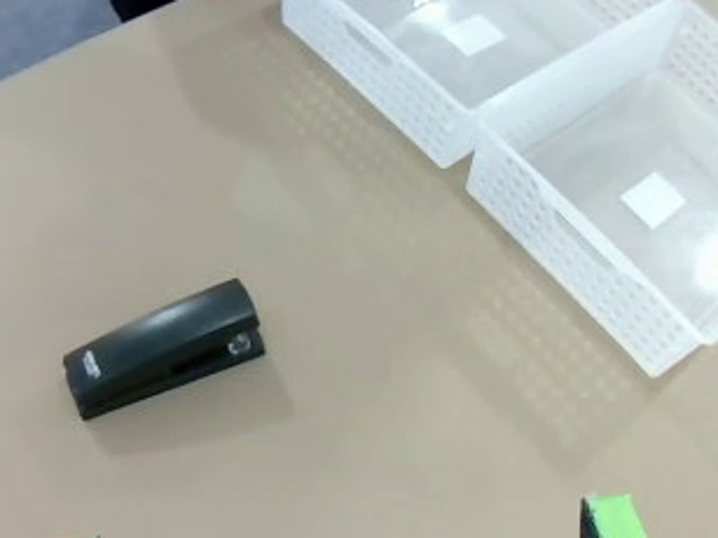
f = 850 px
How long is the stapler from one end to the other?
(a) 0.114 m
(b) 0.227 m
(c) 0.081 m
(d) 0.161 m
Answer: (a) 0.114 m
